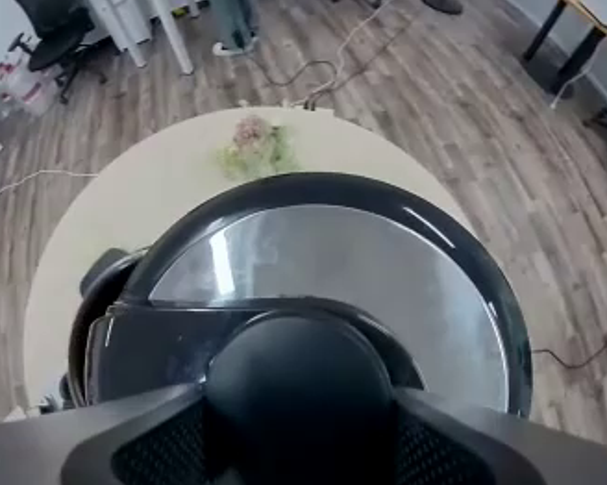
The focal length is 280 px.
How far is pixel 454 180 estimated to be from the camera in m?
1.410

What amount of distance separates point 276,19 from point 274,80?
86.8 centimetres

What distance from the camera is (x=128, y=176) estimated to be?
0.588m

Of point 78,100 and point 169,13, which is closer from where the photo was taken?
point 169,13

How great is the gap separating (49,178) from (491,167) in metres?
2.921

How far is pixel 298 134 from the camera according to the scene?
0.602 metres

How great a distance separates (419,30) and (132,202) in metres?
2.556

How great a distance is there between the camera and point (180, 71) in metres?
1.834

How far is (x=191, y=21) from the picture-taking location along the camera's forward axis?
2.105 m

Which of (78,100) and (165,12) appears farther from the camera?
(78,100)

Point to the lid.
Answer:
(343, 258)

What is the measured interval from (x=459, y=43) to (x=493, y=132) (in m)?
1.022

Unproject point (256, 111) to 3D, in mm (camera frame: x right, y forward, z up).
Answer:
(-113, 637, 315)

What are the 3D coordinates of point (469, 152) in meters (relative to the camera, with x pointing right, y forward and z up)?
(0.972, 1.474, 0.537)

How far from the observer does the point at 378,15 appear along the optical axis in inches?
79.30

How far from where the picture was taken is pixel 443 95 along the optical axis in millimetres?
1640

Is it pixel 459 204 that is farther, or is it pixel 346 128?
pixel 459 204

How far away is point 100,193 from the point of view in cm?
57.6
